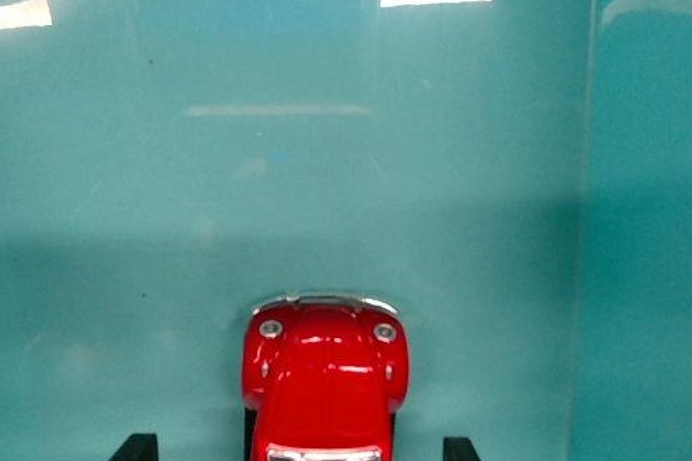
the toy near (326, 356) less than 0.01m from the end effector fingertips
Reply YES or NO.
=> NO.
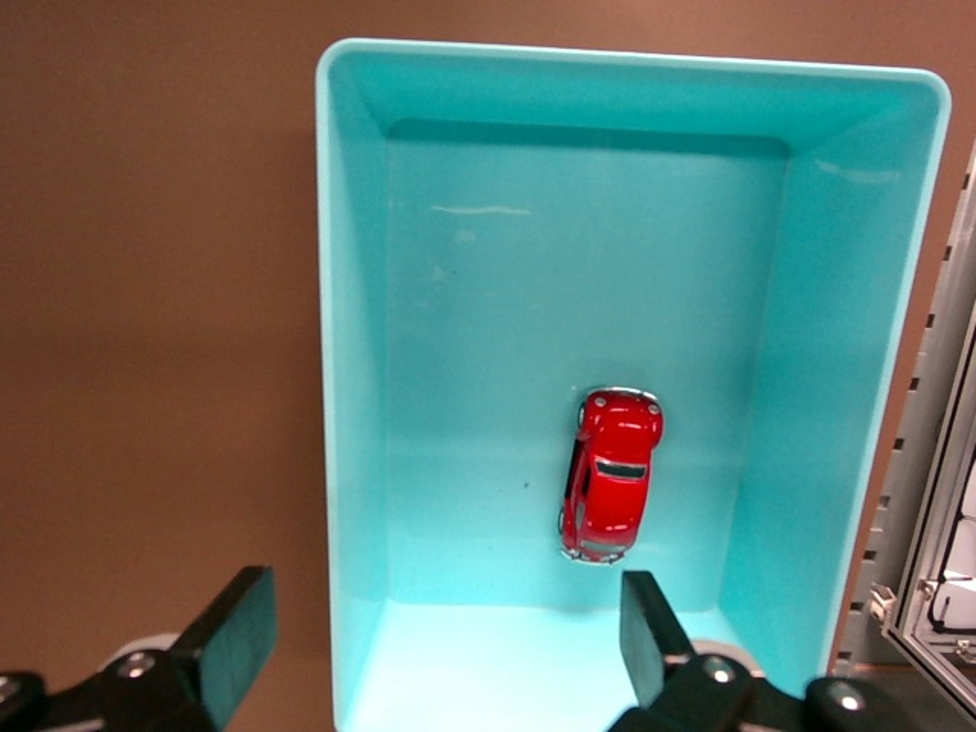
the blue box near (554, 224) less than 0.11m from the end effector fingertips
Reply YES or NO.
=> NO.
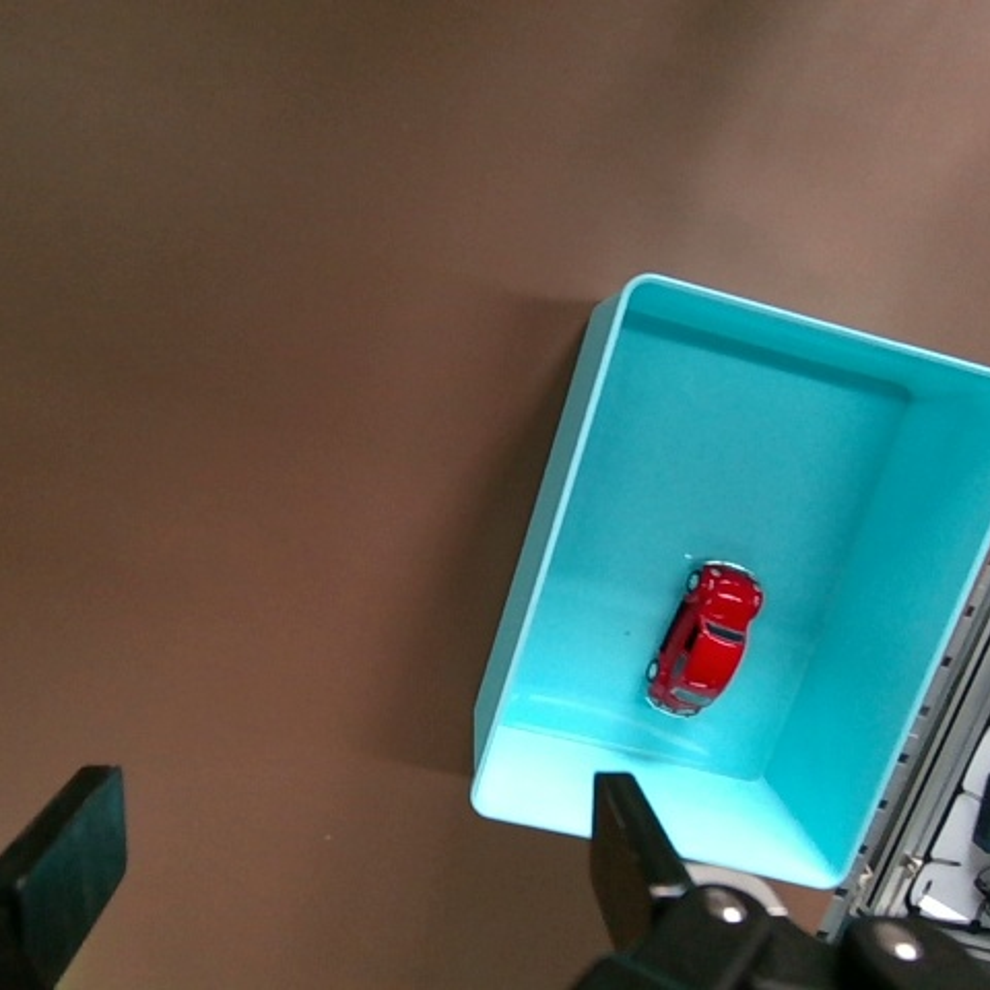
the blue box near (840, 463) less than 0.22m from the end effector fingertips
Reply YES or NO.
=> NO.
